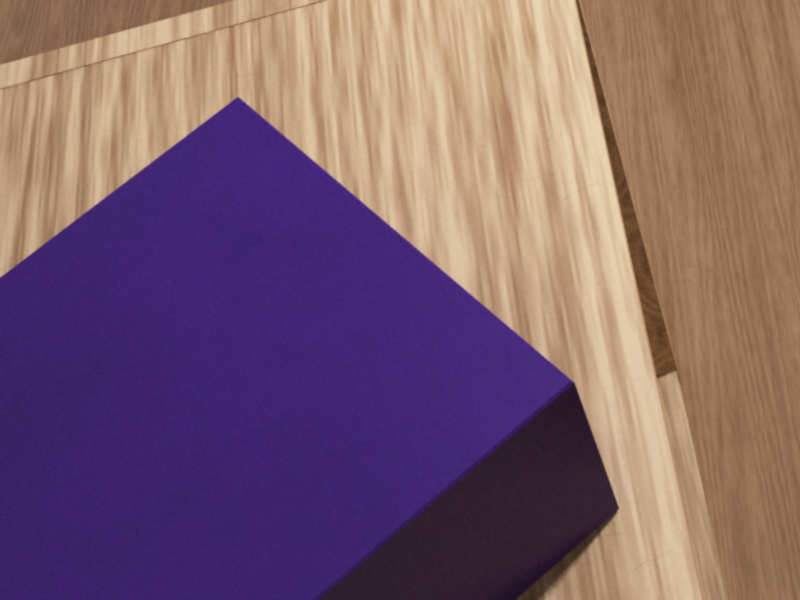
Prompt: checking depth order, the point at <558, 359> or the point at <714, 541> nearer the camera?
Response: the point at <558, 359>

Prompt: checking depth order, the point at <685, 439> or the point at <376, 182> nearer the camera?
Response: the point at <376, 182>

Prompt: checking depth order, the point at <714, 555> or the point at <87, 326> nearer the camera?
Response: the point at <87, 326>

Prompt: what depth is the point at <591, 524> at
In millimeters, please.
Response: 500 millimeters

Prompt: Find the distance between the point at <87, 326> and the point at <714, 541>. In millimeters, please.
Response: 430 millimeters

